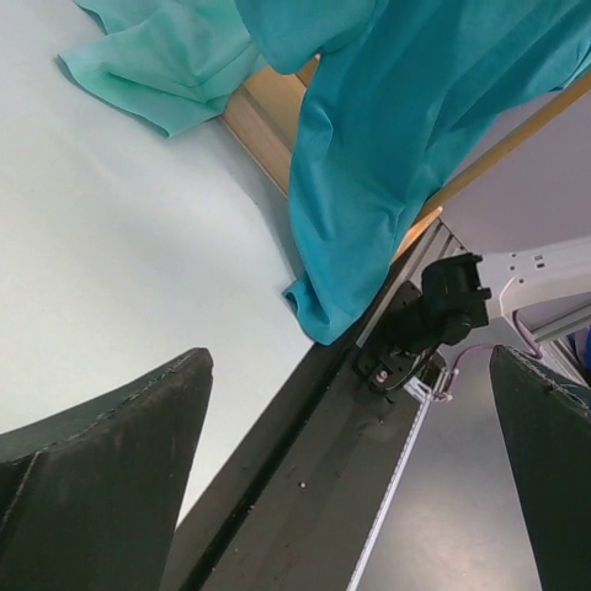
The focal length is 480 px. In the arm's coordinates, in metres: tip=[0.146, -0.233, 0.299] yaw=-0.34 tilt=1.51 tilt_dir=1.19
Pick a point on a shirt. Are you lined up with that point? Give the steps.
Shirt: at (413, 123)
Going straight down, the gripper lands at: (90, 515)
Gap right in the image: about 0.173 m
Gap up in the image: about 0.399 m
Image right, in the arm's axes = (cos(yaw), sin(yaw)) = (cos(-0.34), sin(-0.34)) = (0.943, -0.333)
Image up, in the arm's axes = (-sin(yaw), cos(yaw)) = (0.333, 0.943)
Move = gap right * image right + gap up * image up = 0.173 * (0.943, -0.333) + 0.399 * (0.333, 0.943) = (0.296, 0.319) m
Goal = tip + move = (0.146, -0.233) + (0.296, 0.319) = (0.442, 0.086) m
Distance to move = sqrt(0.296^2 + 0.319^2) = 0.435 m
Lined up (within 0.02 m)? 0.435 >= 0.02, so no
